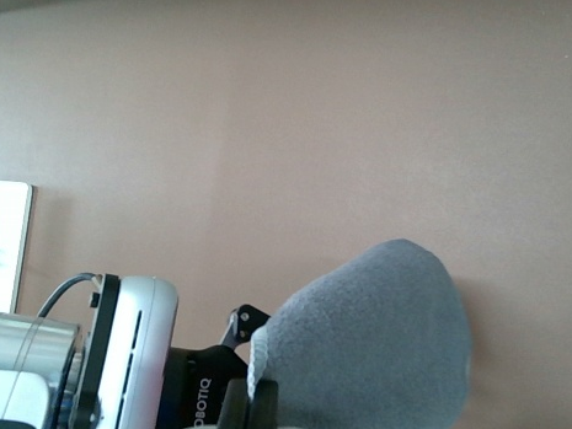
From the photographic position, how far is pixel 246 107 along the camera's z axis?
640mm

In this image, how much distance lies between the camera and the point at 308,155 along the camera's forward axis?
23.07 inches

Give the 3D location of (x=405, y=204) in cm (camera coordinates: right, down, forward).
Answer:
(13.0, -1.0, 52.0)

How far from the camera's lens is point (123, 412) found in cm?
25.2

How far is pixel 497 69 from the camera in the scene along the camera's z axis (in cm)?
49.4

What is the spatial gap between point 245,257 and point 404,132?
246 millimetres

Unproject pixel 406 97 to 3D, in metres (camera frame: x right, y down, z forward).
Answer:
(0.135, -0.130, 0.537)

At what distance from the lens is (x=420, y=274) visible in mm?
220

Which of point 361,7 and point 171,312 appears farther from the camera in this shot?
point 361,7

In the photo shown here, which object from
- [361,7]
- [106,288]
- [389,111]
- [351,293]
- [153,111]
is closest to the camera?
[351,293]

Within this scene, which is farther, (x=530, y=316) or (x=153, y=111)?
(x=153, y=111)

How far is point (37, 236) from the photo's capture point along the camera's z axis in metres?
0.816

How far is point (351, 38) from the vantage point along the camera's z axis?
0.581 meters

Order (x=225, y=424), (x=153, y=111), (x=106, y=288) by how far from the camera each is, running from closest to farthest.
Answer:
(x=225, y=424)
(x=106, y=288)
(x=153, y=111)

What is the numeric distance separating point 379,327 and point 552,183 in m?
0.348

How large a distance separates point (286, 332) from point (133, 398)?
13.2 cm

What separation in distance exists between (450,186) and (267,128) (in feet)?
0.800

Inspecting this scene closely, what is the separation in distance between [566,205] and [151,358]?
1.298 ft

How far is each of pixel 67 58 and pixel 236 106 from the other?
391mm

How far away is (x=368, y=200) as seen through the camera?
541 mm

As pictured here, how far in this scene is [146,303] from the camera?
0.278m

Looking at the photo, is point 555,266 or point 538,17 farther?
point 538,17

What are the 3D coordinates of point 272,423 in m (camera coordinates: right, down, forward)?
(-0.004, 0.058, 0.128)
